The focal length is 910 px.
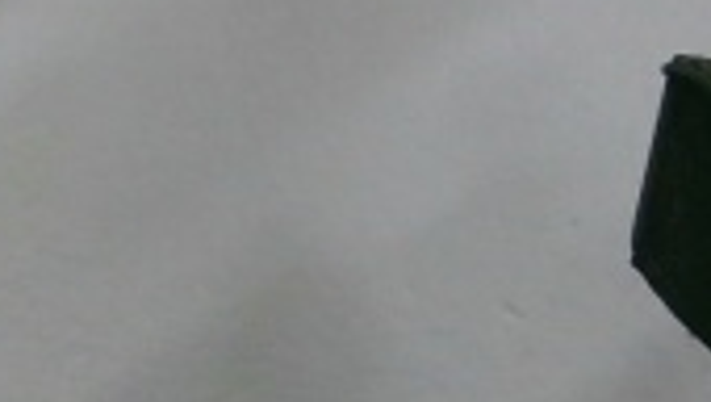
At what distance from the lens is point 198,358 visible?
5.57 inches

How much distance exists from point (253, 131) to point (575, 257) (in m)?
0.06

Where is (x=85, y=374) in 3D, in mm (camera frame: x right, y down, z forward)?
(-43, 28, 140)

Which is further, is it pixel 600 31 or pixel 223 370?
pixel 600 31

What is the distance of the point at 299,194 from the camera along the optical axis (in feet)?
0.50

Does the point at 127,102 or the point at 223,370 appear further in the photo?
the point at 127,102

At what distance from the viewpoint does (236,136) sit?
158 millimetres

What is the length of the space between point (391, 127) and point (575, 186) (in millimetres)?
31

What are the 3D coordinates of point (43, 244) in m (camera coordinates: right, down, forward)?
(-0.053, 0.008, 0.150)

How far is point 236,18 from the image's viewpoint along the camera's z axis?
0.551 ft

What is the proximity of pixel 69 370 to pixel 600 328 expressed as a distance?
0.269 ft

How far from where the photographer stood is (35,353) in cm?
14.2

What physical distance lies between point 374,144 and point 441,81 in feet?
0.06

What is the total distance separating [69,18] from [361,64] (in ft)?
0.19

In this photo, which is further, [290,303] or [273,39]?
[273,39]

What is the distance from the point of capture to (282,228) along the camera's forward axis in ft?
0.49

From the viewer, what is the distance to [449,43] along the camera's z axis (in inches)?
6.48

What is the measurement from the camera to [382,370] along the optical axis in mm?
140

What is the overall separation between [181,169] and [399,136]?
38 millimetres

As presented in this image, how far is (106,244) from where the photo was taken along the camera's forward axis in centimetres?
15.0

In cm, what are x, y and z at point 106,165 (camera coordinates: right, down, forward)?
(-4.4, -0.6, 15.6)
